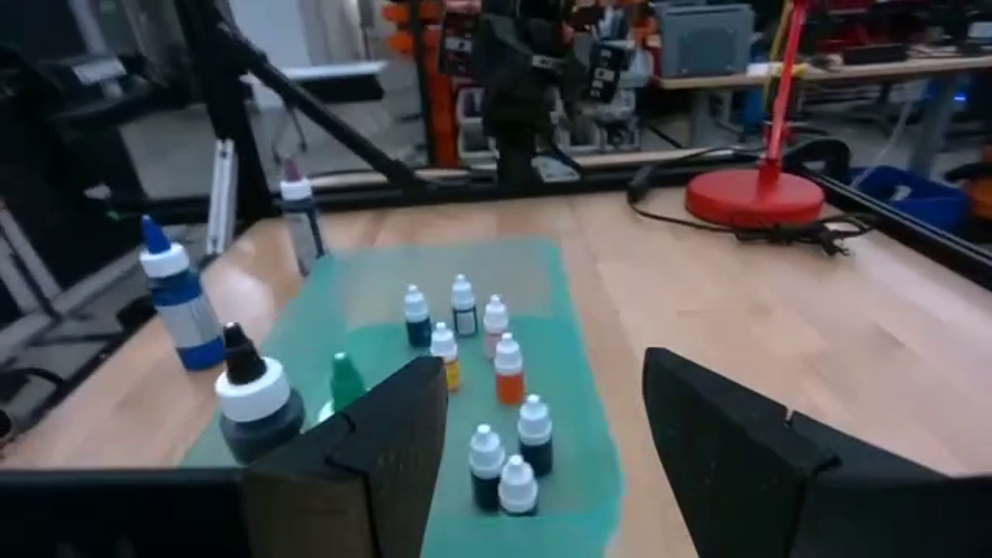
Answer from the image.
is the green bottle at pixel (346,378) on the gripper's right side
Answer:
no
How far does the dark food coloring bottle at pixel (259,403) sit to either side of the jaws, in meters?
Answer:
0.113m to the left
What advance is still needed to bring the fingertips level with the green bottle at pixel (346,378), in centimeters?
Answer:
6.6cm
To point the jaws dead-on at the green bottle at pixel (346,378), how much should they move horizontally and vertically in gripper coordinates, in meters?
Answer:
0.067m to the left / 0.044m down
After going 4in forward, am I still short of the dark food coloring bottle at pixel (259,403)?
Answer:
no
